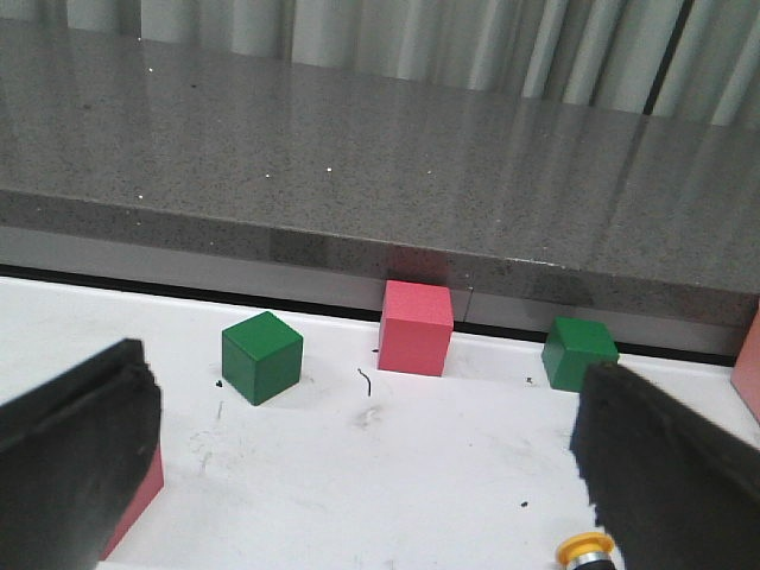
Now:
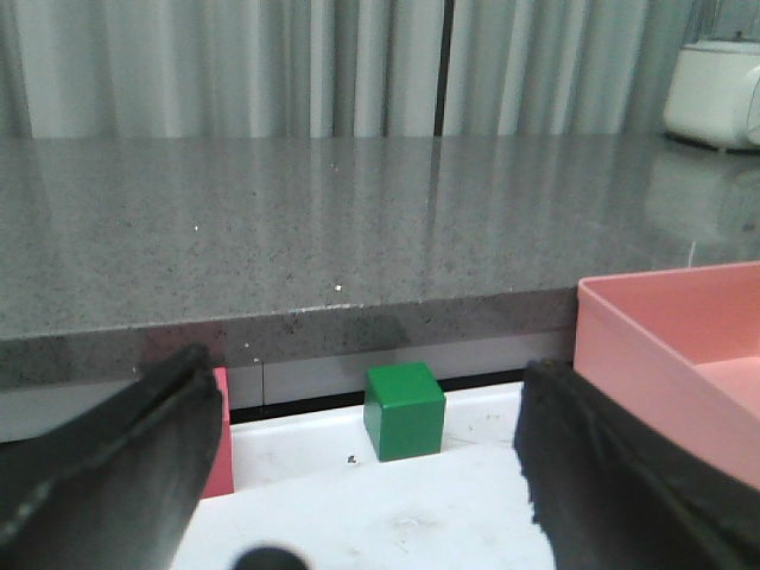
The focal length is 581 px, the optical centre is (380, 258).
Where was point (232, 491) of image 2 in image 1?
[440, 375]
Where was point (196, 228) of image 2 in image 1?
[430, 172]
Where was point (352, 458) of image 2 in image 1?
[529, 379]
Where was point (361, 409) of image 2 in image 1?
[542, 346]
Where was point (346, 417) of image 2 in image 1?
[528, 348]
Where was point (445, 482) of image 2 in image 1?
hidden
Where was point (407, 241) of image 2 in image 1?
[607, 219]
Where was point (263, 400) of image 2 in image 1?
[464, 318]
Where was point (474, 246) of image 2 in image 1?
[668, 236]
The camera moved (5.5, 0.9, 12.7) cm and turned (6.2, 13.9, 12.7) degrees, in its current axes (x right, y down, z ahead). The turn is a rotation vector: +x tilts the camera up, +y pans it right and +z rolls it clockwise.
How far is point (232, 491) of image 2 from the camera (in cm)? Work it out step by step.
In image 1: (440, 375)
Lens distortion: small
Corrected for the turn = (440, 375) rotated by (-6.2, -13.9, -12.7) degrees = (331, 441)
Shift in x = 331 - 232 = 99 px
Pixels from centre = 331 - 380 = -49 px
Depth = (focal length * move right - pixels from centre * move ahead) / shift = (581 * 5.5 - (-49) * 12.7) / 99 = (3195.5 - (-622.3)) / 99 = 3817.8 / 99 = 38.6 cm
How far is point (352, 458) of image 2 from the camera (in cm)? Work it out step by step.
In image 1: (529, 379)
Lens distortion: small
Corrected for the turn = (529, 379) rotated by (-6.2, -13.9, -12.7) degrees = (417, 420)
Shift in x = 417 - 352 = 65 px
Pixels from centre = 417 - 380 = 37 px
Depth = (focal length * move right - pixels from centre * move ahead) / shift = (581 * 5.5 - 37 * 12.7) / 65 = (3195.5 - 469.9) / 65 = 2725.6 / 65 = 41.9 cm
